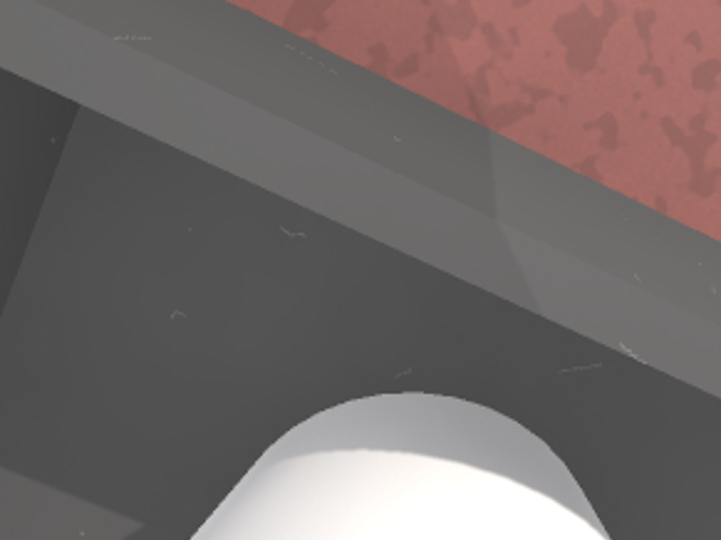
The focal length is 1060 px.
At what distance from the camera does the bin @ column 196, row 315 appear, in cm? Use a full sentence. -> The distance between the lens and the bin @ column 196, row 315 is 16.1 centimetres.
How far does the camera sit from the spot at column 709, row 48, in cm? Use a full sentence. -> The spot at column 709, row 48 appears at a camera distance of 14.5 centimetres.
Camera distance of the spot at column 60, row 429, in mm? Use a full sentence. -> In this image, the depth of the spot at column 60, row 429 is roughly 169 millimetres.
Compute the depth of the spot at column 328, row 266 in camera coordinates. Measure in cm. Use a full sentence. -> Seen from the camera, the spot at column 328, row 266 lies at a depth of 15.7 centimetres.
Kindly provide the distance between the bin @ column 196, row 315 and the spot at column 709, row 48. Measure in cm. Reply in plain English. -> Straight-line distance, the bin @ column 196, row 315 to the spot at column 709, row 48: 8.4 centimetres.
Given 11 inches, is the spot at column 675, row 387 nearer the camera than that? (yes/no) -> Yes.
